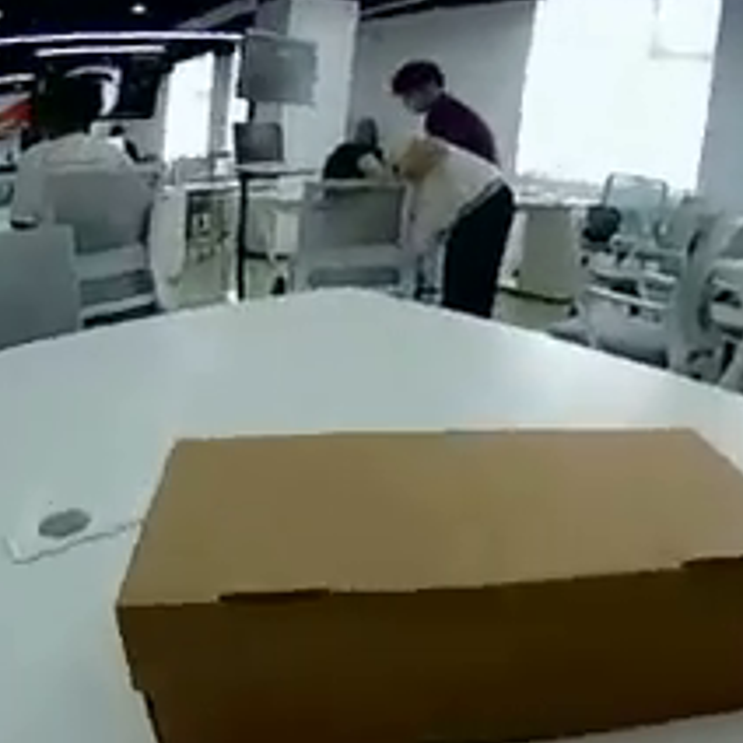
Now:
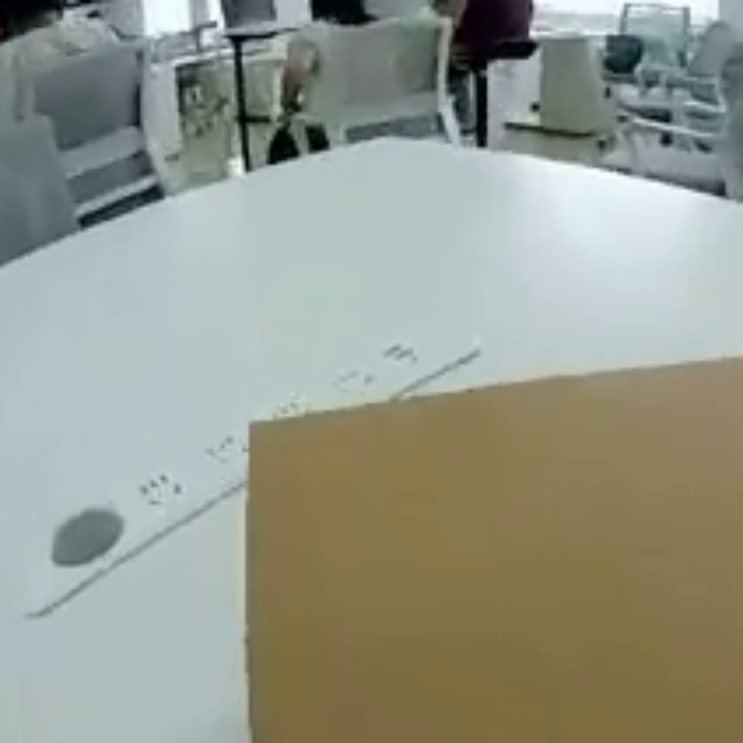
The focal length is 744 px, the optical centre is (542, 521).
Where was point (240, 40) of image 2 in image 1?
[246, 176]
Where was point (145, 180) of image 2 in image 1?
[144, 296]
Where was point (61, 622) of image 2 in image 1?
[40, 568]
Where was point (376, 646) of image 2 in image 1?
[207, 520]
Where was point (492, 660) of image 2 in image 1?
[257, 528]
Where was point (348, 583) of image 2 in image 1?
[204, 499]
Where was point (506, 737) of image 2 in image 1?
[250, 552]
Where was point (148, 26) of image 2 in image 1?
[167, 148]
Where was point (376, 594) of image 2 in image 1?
[215, 503]
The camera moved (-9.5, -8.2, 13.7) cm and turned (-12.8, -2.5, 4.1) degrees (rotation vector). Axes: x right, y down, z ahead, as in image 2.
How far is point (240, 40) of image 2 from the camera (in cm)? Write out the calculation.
Same point in image 1: (246, 176)
Lens distortion: too large to triangulate
Depth by eye ≈ 277.4 cm
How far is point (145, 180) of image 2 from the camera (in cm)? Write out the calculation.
Same point in image 1: (144, 296)
Lens distortion: too large to triangulate
Depth by eye ≈ 194.1 cm
